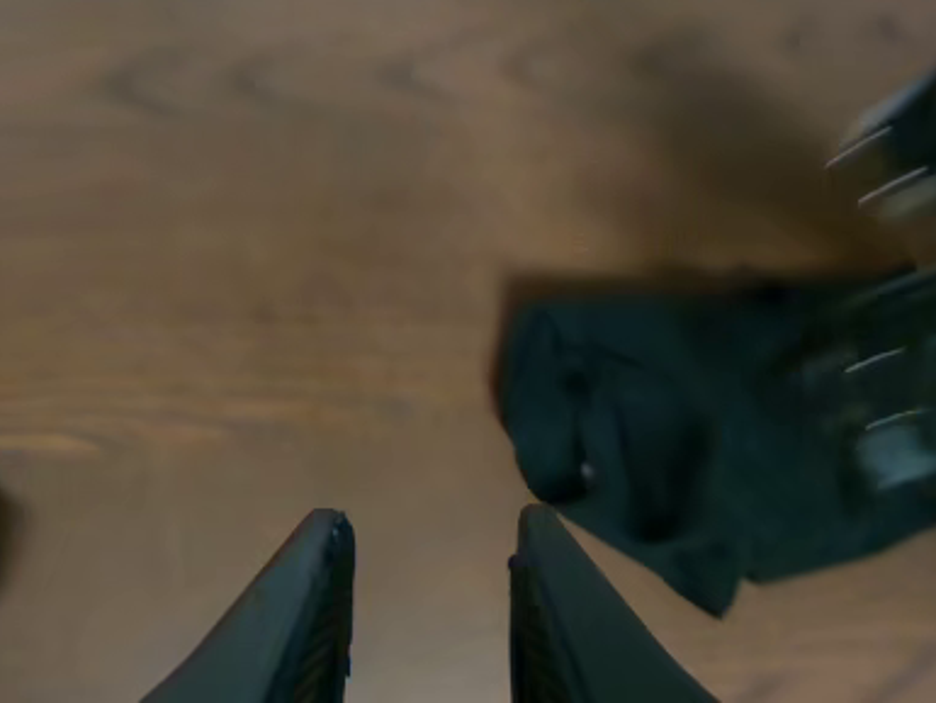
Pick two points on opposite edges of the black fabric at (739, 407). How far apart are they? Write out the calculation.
True size ~ 18.0 cm
Edges: (696, 296), (803, 570)
Apparent size = sqrt((803 - 696)**2 + (570 - 296)**2) = 294 px
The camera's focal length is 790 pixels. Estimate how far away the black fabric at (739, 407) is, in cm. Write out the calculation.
Distance = focal length * true size / apparent size = 790 * 18.0 / 294 = 48.4 cm
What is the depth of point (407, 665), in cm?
42.8
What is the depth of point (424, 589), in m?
0.445
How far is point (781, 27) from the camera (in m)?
0.649
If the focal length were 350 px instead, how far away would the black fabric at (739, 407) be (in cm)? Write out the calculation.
Distance = focal length * true size / apparent size = 350 * 18.0 / 294 = 21.4 cm
